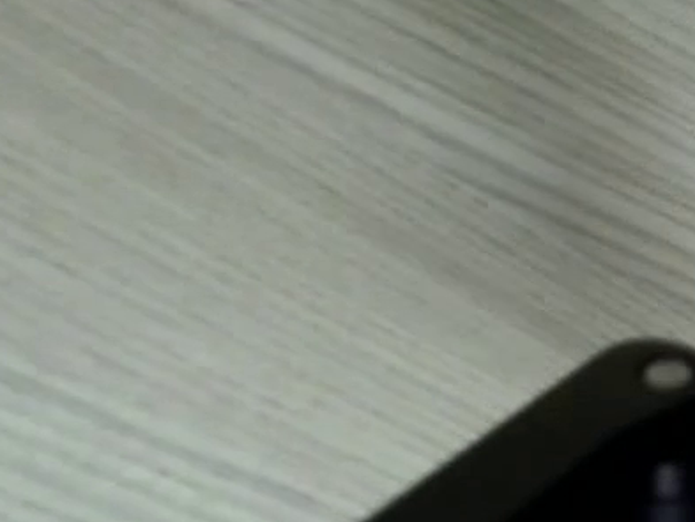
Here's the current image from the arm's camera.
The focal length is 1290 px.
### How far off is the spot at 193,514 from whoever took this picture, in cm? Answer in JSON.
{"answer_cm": 30.2}

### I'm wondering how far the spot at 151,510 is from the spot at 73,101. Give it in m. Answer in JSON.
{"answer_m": 0.092}

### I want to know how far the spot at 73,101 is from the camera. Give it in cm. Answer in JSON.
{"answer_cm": 26.7}

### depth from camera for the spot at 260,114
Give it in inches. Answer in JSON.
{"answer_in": 10.4}

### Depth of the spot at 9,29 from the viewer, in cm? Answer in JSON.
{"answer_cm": 26.2}

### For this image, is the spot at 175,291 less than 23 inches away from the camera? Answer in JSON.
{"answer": true}

